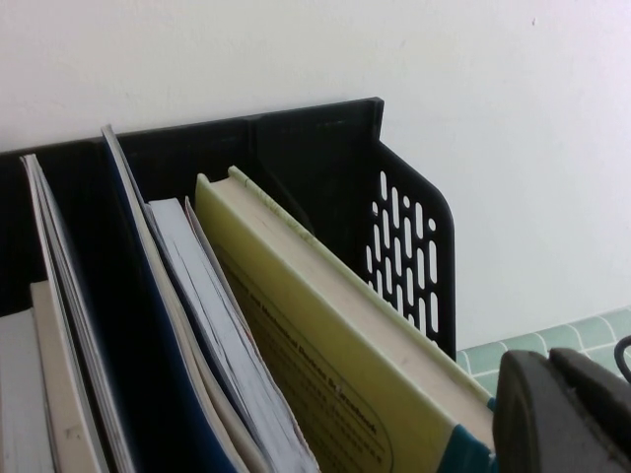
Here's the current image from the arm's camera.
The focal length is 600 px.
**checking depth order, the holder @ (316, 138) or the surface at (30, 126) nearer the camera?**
surface at (30, 126)

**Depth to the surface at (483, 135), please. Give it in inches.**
18.4

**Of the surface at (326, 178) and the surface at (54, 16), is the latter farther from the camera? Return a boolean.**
false

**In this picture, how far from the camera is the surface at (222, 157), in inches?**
14.3

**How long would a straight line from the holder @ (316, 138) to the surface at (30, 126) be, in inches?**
6.5

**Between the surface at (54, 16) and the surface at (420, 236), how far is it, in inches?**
9.6

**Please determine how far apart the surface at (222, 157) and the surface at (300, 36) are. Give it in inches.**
3.4

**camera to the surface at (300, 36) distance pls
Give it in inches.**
14.1

